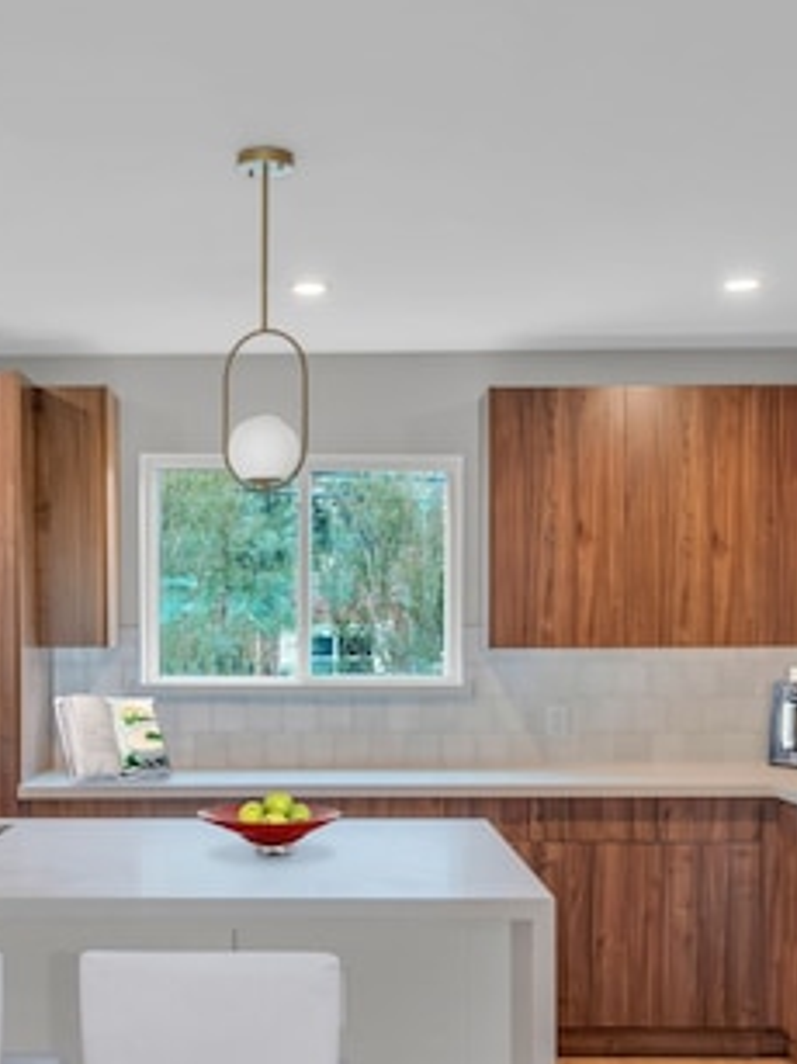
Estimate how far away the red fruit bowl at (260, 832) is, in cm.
290.8
